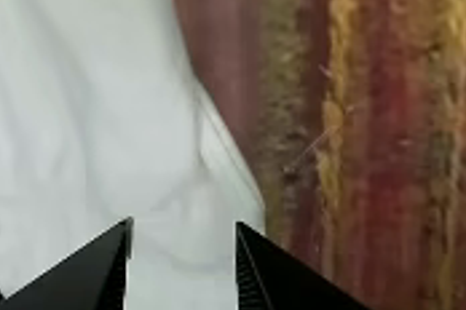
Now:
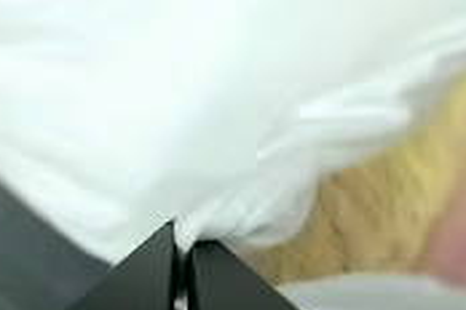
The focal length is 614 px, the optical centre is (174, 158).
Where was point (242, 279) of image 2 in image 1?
on the gripper
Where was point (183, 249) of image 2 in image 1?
moved
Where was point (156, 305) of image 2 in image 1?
on the gripper
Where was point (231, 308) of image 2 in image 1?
on the gripper
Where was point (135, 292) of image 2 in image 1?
on the gripper
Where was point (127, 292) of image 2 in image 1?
on the gripper
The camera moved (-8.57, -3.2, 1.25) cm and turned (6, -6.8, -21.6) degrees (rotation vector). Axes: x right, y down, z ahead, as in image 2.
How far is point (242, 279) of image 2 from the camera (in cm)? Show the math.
Same point in image 1: it moves with the camera, so can't triangulate
Depth by eye ~ 15.3 cm
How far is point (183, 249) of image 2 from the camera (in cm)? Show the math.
Same point in image 1: it moved, so can't triangulate
Depth by eye ~ 18.1 cm
